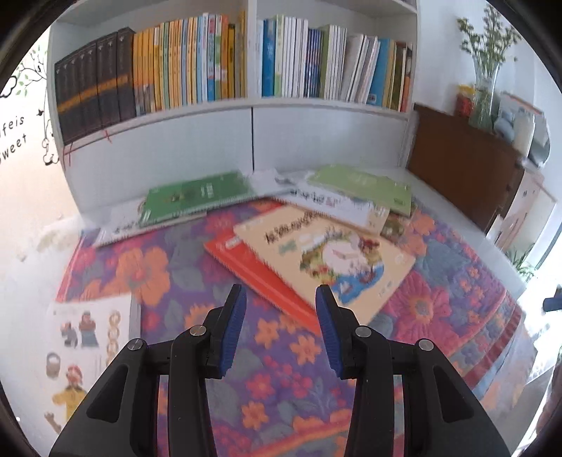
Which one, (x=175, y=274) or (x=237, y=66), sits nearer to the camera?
(x=175, y=274)

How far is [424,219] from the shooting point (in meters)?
0.374

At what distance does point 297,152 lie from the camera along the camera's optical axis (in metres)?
0.511

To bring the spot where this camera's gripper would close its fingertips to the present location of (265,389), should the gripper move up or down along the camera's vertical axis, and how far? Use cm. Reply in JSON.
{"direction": "down", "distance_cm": 10.7}

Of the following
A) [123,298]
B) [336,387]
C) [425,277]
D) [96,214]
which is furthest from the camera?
[96,214]

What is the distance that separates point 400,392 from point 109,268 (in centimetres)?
41.0

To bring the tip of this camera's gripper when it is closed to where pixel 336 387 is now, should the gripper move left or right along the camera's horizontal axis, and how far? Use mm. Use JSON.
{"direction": "right", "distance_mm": 54}

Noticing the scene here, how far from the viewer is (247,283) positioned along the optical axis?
0.253 metres

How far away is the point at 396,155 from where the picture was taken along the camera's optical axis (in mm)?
595

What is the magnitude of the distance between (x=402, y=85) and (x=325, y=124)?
1.051 feet

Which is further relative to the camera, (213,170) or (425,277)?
(213,170)

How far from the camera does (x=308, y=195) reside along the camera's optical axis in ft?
1.325

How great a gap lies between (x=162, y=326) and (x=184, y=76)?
48.2 cm

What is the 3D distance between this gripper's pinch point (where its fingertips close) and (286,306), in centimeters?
11.0

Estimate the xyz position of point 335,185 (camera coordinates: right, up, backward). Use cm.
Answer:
(11.7, 10.2, -43.1)

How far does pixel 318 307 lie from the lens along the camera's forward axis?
11.2 centimetres

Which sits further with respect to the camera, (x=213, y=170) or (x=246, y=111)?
(x=213, y=170)

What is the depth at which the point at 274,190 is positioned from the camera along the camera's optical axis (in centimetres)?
41.0

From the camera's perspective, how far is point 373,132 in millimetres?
524

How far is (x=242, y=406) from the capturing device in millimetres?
147

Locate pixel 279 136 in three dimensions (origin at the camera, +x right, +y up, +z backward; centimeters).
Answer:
(0.1, 23.0, -47.2)

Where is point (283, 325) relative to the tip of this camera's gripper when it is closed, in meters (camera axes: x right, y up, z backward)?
(0.005, -0.062, -0.084)

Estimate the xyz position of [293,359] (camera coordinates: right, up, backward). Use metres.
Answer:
(0.014, -0.122, -0.185)

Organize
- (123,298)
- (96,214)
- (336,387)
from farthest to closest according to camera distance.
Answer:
(96,214) → (123,298) → (336,387)

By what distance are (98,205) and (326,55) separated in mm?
693

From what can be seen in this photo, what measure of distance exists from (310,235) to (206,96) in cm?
38.9

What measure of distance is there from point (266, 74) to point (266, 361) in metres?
0.537
